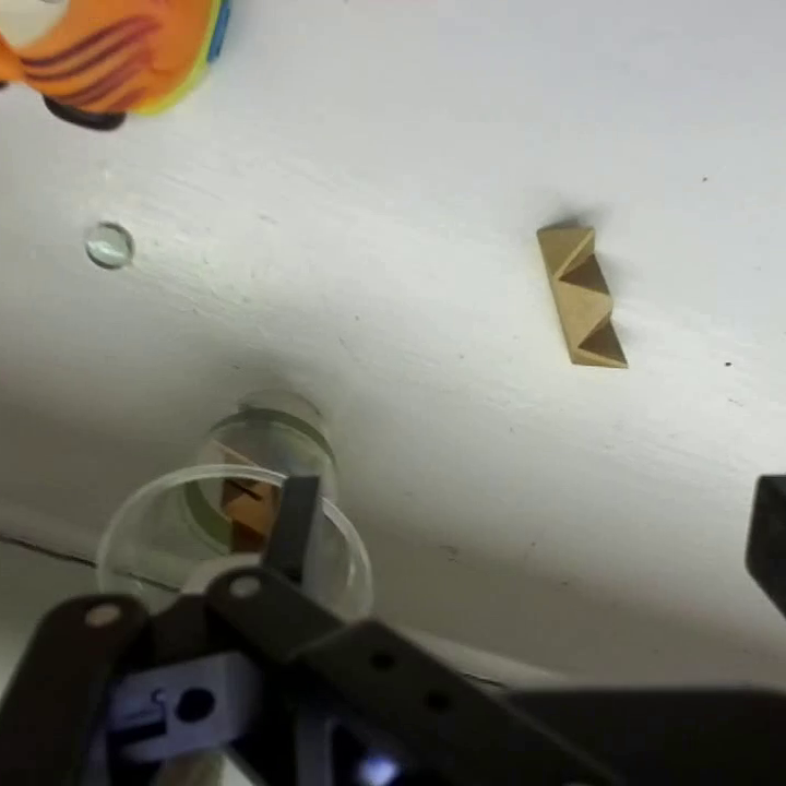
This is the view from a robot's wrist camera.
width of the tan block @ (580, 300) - 2 centimeters
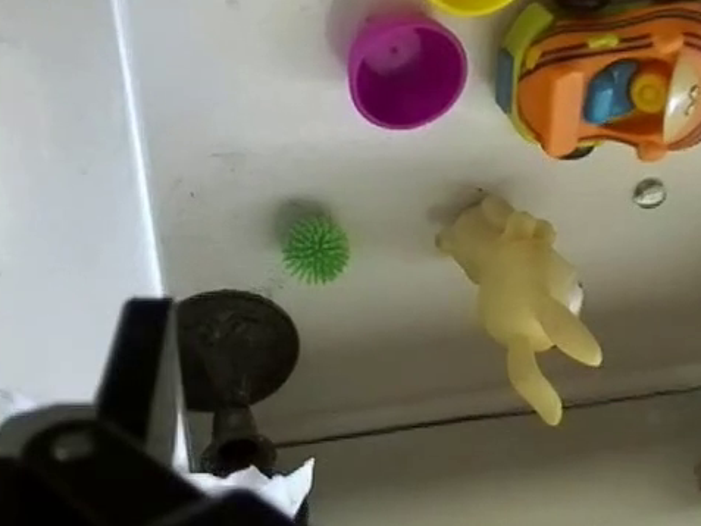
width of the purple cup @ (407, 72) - 6 centimeters
